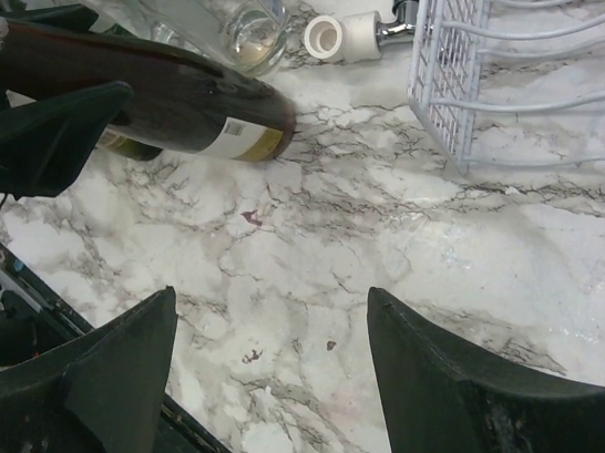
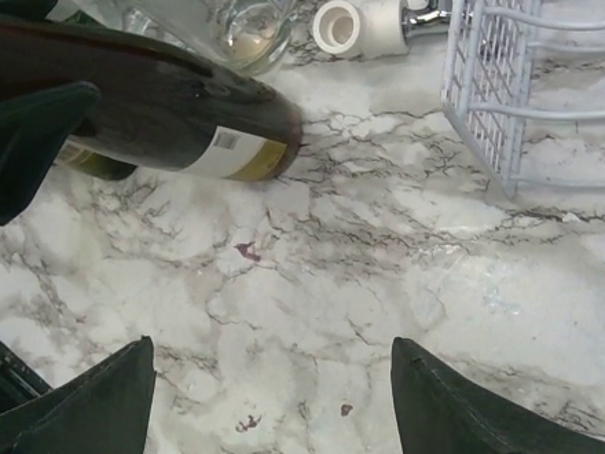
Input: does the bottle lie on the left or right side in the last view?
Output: Left.
